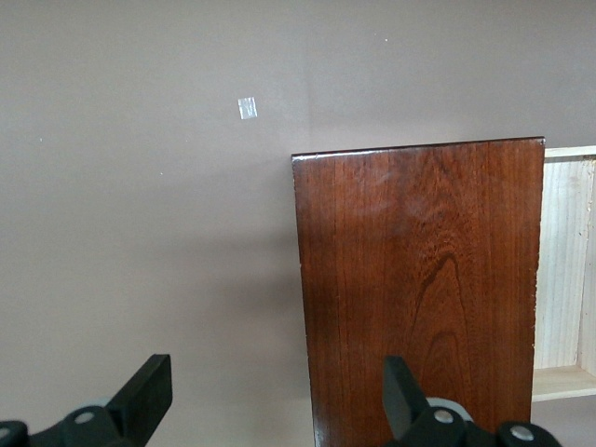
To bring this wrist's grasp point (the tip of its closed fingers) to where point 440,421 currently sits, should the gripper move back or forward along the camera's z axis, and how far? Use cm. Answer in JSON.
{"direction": "back", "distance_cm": 6.3}

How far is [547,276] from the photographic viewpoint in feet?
1.61

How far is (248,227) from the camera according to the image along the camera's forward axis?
579 mm

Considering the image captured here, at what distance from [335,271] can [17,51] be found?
0.56m

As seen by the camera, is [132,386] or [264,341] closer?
[132,386]

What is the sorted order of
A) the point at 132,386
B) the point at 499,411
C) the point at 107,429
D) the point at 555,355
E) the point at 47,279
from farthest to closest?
the point at 47,279
the point at 555,355
the point at 499,411
the point at 132,386
the point at 107,429

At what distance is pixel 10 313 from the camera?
0.59 m

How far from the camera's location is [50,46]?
0.52 m

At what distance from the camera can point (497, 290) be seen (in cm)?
38.8

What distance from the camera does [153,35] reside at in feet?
1.71

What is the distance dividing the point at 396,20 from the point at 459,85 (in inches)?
5.39

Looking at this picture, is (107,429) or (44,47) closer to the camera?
(107,429)

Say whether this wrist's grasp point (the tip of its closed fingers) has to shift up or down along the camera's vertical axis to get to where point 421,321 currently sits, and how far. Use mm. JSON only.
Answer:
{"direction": "down", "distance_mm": 40}

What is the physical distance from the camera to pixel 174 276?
0.59 metres

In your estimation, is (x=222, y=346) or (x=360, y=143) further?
(x=222, y=346)

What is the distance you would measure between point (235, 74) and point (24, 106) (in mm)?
317

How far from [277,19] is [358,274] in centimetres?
39.4

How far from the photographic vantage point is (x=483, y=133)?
564 mm

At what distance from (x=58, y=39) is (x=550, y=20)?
0.73 metres

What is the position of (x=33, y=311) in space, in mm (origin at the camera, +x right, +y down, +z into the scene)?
(-443, 139, 592)

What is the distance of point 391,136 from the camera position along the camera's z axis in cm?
56.0

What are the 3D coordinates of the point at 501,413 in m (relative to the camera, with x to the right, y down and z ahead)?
(0.235, 0.219, 0.419)

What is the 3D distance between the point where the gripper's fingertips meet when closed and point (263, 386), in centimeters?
51.8

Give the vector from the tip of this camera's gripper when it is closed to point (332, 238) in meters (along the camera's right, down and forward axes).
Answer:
(0.043, -0.051, 0.205)

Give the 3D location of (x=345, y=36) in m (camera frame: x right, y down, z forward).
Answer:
(0.065, -0.283, 0.532)

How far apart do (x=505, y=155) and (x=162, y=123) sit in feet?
1.52

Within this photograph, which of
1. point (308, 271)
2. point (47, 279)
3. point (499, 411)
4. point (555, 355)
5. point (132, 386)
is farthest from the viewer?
point (47, 279)
